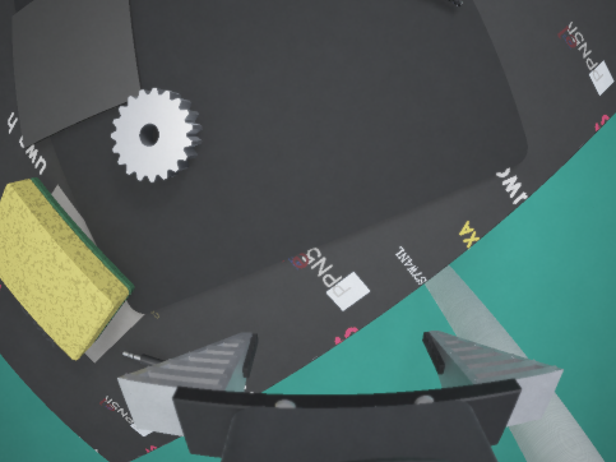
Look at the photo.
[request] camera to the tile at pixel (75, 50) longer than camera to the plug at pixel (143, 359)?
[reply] No
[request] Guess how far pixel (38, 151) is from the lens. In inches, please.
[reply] 6.6 inches
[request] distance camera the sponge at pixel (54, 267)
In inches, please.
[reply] 6.1 inches
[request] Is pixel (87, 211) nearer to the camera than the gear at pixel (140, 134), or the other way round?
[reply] The gear at pixel (140, 134)
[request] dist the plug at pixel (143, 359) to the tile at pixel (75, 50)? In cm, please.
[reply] 19.1 centimetres
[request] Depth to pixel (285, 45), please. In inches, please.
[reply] 5.8 inches
